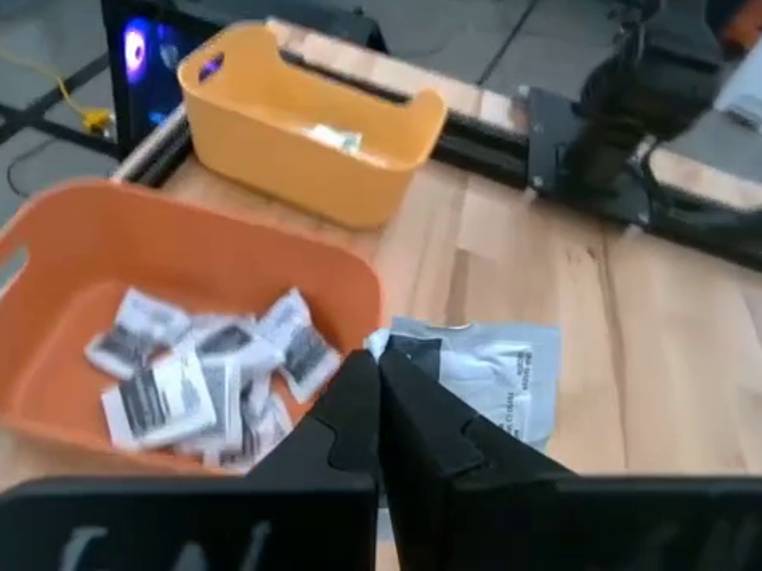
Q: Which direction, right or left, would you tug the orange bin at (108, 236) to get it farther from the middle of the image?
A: left
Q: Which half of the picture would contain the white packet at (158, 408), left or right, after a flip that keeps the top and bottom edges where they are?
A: right
